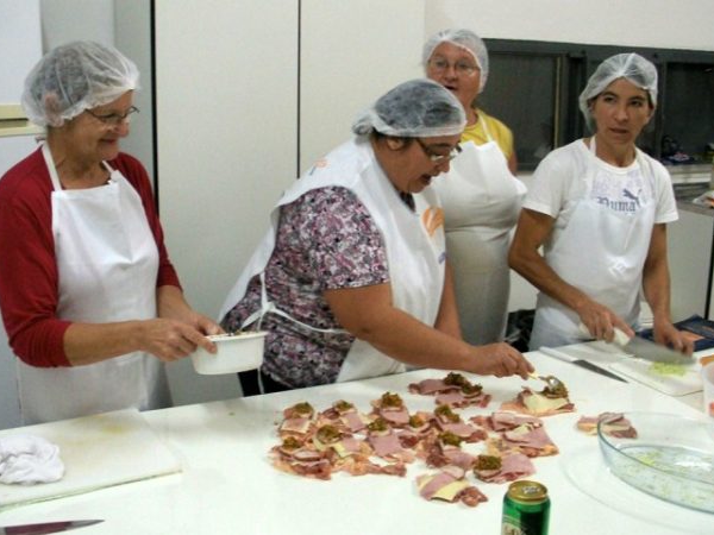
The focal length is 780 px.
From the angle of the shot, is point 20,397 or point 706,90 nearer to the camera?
point 20,397

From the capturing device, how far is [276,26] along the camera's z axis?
8.32 ft

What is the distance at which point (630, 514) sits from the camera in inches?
50.3

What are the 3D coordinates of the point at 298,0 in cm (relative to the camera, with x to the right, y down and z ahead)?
(-19, -87, 255)

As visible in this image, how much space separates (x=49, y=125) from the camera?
5.29 ft

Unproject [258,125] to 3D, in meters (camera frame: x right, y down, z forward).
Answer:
(-0.32, -0.47, 2.58)

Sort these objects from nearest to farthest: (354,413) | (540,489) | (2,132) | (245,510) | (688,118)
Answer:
1. (540,489)
2. (245,510)
3. (354,413)
4. (2,132)
5. (688,118)

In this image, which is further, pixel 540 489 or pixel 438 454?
pixel 438 454

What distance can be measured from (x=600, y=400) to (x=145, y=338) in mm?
998

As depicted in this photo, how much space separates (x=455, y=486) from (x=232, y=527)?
377 millimetres

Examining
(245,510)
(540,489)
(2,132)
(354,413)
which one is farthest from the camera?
(2,132)

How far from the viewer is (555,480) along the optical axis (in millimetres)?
1377

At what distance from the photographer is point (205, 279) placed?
262 centimetres

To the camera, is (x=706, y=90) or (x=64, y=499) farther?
(x=706, y=90)

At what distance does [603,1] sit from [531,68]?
51cm

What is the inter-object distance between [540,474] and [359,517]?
1.18ft

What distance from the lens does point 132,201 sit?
5.77 ft

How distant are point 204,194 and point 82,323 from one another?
108cm

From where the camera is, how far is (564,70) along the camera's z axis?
3784 mm

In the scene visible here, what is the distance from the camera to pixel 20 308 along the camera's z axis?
149cm

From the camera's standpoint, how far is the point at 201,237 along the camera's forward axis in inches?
101

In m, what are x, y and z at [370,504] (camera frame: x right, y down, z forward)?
(0.02, 0.39, 1.28)

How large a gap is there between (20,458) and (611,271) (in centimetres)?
159
